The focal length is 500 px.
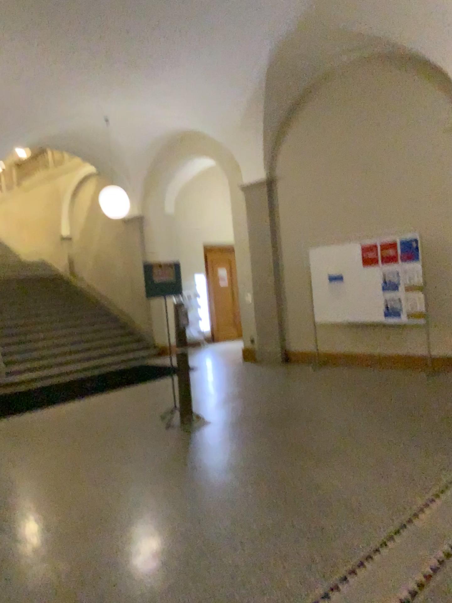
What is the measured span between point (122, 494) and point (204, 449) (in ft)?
3.27

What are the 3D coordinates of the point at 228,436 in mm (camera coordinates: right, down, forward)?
(32, 1336, 4770)

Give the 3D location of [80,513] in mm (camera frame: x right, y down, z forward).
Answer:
(-966, 1456, 3352)

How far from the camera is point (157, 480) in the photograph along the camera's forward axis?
3.82 metres

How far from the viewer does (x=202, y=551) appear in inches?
109

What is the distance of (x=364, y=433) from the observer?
4477mm

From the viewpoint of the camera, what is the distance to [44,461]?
4.43 metres

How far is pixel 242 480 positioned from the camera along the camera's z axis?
3.69 m

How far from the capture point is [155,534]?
2.99 m

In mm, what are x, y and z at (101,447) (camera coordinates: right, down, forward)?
(-1162, 1433, 4723)

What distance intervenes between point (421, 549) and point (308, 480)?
105 cm

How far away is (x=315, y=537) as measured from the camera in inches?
111

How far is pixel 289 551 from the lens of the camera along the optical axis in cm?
269

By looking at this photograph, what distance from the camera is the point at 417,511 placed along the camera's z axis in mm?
3043
